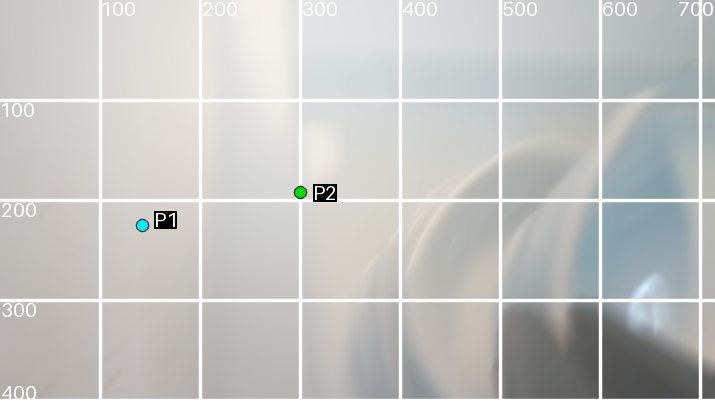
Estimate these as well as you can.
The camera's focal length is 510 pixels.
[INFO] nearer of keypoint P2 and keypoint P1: Keypoint P2.
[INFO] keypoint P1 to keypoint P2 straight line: 6.3in.
